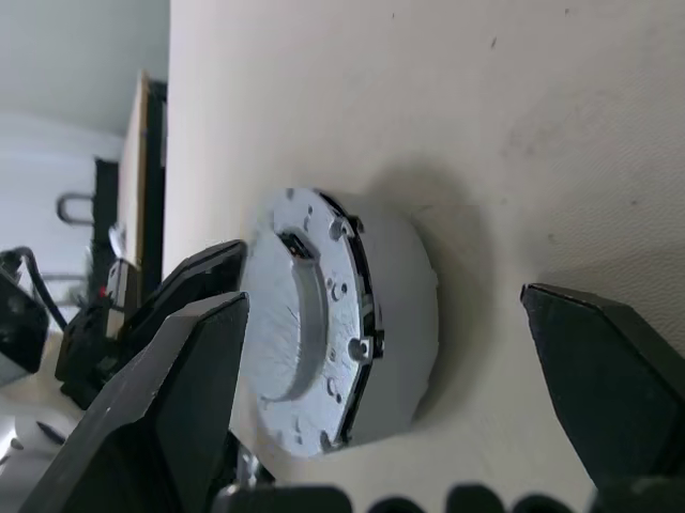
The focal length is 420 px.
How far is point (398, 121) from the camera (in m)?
0.138
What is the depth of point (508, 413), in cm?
10.1
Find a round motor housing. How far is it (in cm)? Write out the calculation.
Pixel: (340, 347)
Endpoints: (339, 196), (339, 448)
Apparent span = 448 - 196 = 252 px
Real span ≈ 6.9 cm
Distance from the camera = focal length · real span / apparent span = 420 · 6.9 / 252 = 11.5 cm
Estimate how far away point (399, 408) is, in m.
0.116
